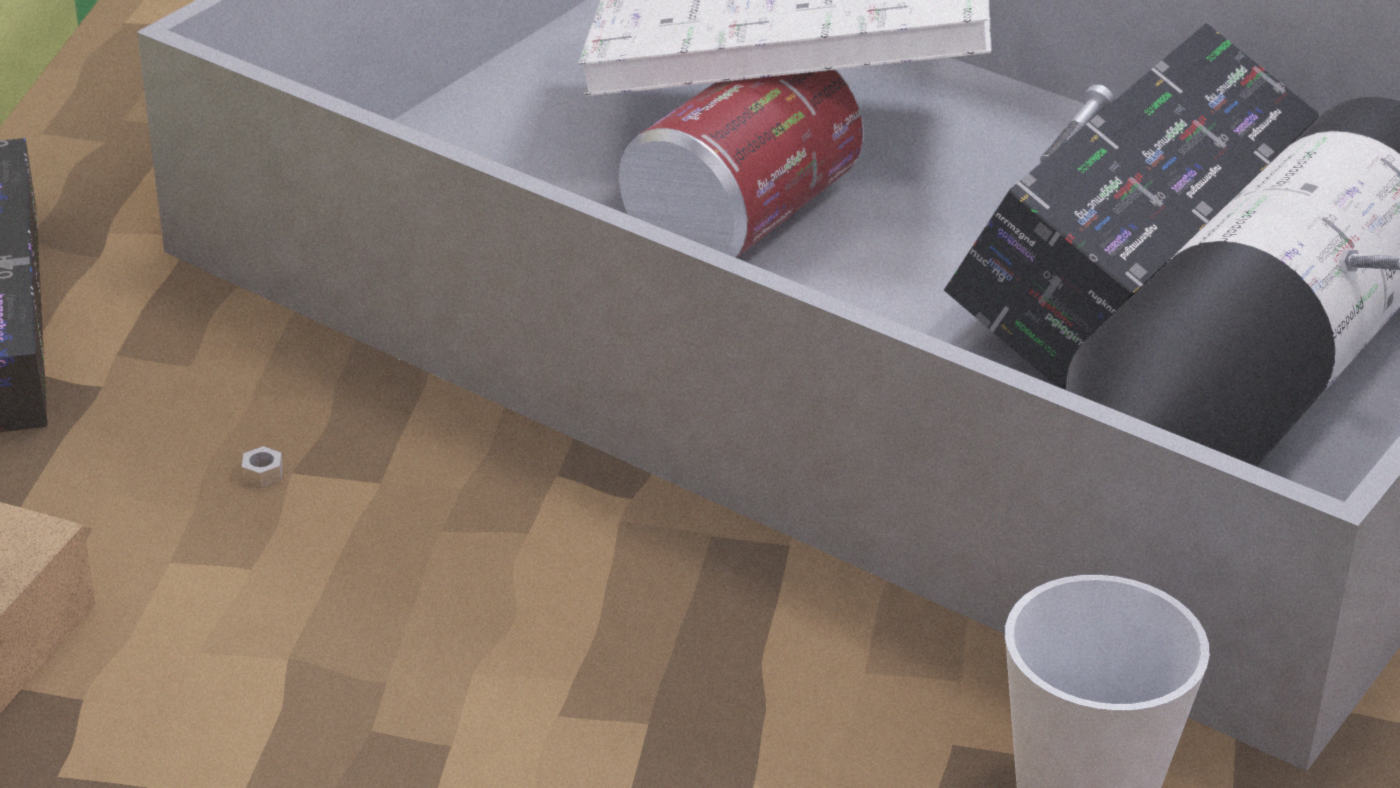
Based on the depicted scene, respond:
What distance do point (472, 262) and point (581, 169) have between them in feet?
0.674

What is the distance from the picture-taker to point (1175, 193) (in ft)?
3.926

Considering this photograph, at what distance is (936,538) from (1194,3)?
40.3 centimetres

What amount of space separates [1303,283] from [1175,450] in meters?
0.189

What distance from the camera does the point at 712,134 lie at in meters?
1.233

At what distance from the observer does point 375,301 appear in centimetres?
120.4

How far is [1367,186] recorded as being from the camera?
3.876 ft

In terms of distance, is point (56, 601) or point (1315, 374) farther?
point (1315, 374)

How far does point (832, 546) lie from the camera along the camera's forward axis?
3.617 feet

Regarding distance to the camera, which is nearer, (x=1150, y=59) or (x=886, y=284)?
(x=886, y=284)

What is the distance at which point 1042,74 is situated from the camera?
141.3 cm

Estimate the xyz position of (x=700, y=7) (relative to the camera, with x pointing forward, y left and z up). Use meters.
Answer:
(1.320, 0.000, 0.192)

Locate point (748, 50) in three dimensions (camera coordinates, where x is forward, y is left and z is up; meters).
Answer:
(1.262, -0.023, 0.163)

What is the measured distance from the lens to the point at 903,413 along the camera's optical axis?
104.1cm

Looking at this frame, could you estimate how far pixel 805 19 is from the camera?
1280mm

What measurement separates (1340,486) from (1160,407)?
0.123 metres
